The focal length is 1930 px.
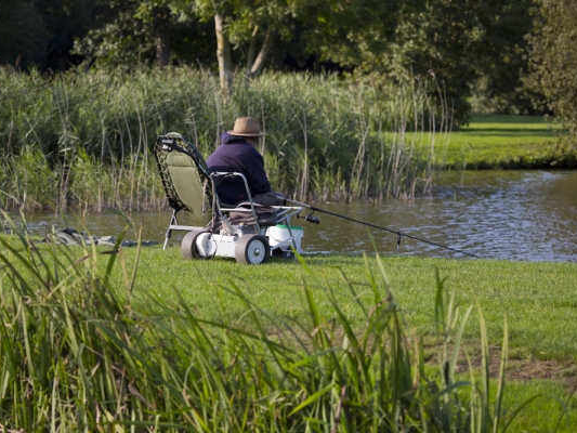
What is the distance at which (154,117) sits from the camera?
3189 centimetres

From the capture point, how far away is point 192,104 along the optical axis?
32676 millimetres

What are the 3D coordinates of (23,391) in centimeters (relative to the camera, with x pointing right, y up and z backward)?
(-100, -66, -729)

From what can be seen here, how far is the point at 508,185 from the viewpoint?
40567 mm

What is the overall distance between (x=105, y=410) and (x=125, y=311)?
1.18 ft

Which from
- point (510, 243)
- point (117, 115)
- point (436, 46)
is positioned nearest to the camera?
point (510, 243)

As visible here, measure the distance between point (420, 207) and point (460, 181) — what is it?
10.1m

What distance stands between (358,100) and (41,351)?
2684 cm

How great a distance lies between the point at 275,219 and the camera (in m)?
17.0

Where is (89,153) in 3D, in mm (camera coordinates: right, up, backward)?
(-3252, 1034, -31539)

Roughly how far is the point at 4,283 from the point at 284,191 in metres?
21.9

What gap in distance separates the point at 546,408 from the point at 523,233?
17.9 m

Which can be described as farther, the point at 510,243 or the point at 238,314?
the point at 510,243

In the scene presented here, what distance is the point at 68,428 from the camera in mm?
7025

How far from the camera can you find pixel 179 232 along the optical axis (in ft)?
86.9

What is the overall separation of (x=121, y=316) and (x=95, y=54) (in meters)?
60.3

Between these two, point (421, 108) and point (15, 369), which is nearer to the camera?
point (15, 369)

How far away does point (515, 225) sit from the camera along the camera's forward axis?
2778 centimetres

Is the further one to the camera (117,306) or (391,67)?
(391,67)

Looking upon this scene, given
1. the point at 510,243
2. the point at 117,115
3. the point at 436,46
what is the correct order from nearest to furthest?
the point at 510,243, the point at 117,115, the point at 436,46

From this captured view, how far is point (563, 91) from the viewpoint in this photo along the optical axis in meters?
48.0

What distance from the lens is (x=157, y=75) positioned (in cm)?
3339

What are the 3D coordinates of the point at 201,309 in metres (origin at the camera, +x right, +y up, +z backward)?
(-0.52, -0.56, -11.69)
